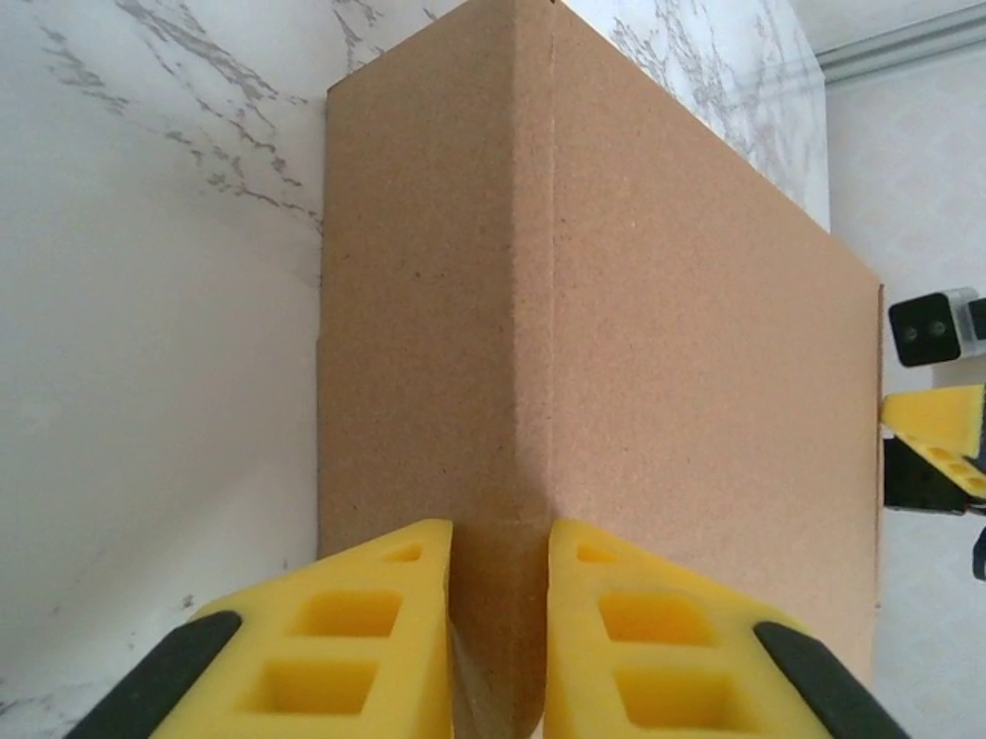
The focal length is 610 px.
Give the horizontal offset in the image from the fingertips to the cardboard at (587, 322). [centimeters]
1.5cm to the right

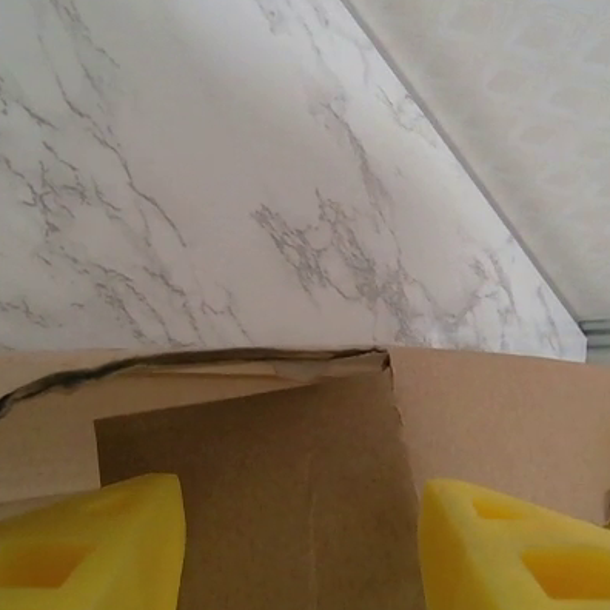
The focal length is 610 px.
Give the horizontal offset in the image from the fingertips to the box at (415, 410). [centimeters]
2.1cm to the right

